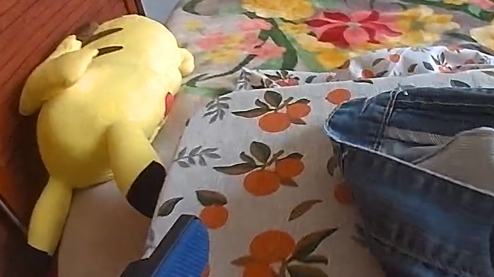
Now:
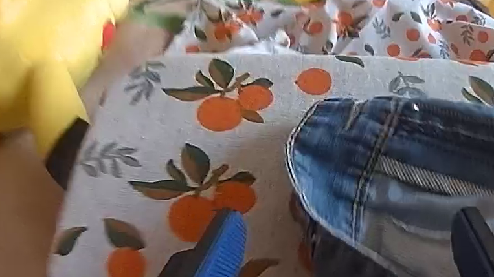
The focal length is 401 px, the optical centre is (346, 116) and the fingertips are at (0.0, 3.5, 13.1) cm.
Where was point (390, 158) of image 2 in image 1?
[393, 127]
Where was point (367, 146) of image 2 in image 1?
[376, 121]
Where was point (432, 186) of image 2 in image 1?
[423, 140]
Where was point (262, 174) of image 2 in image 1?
[307, 152]
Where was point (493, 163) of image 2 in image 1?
[465, 119]
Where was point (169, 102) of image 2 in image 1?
[237, 119]
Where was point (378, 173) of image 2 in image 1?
[385, 138]
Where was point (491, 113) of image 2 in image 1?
[460, 90]
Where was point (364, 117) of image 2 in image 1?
[373, 104]
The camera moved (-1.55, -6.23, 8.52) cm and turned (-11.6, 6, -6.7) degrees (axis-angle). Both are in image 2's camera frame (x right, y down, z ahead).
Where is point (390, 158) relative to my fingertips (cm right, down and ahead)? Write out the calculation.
Same point in image 1: (393, 127)
Lens distortion: small
Without the rotation = (393, 127) rotated by (11.6, -6, 6.7) degrees = (354, 48)
Parallax in y = 48 − 158 = -110 px
Pixels from centre = 48 − 116 = -68 px
Depth = (focal length × move down − pixels from centre × move ahead) / parallax = (401 × (-6.23) − (-68) × 8.52) / (-110) = (-2498.23 − (-579.36)) / (-110) = -1918.87 / (-110) = 17.4 cm
Right of the camera = (x − centre x) × depth / focal length = (390 − 346) × 17.4 / 401 = 1.9 cm
Down from the camera = (y − centre y) × depth / focal length = (158 − 116) × 17.4 / 401 = 1.8 cm
From the fingertips = (right, down, depth) − fingertips = (1.9, 1.8, 17.4) − (0.0, 3.5, 13.1) = (1.9, -1.7, 4.3) cm
Between the fingers? no
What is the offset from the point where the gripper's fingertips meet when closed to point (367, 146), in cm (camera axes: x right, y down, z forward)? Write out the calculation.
Same point in image 1: (376, 121)
Lens distortion: small
Without the rotation = (376, 121) rotated by (11.6, -6, 6.7) degrees = (338, 40)
Parallax in y = 40 − 146 = -106 px
Pixels from centre = 40 − 116 = -76 px
Depth = (focal length × move down − pixels from centre × move ahead) / parallax = (401 × (-6.23) − (-76) × 8.52) / (-106) = (-2498.23 − (-647.52)) / (-106) = -1850.71 / (-106) = 17.5 cm
Right of the camera = (x − centre x) × depth / focal length = (367 − 346) × 17.5 / 401 = 0.9 cm
Down from the camera = (y − centre y) × depth / focal length = (146 − 116) × 17.5 / 401 = 1.3 cm
From the fingertips = (right, down, depth) − fingertips = (0.9, 1.3, 17.5) − (0.0, 3.5, 13.1) = (0.9, -2.2, 4.4) cm
Between the fingers? no
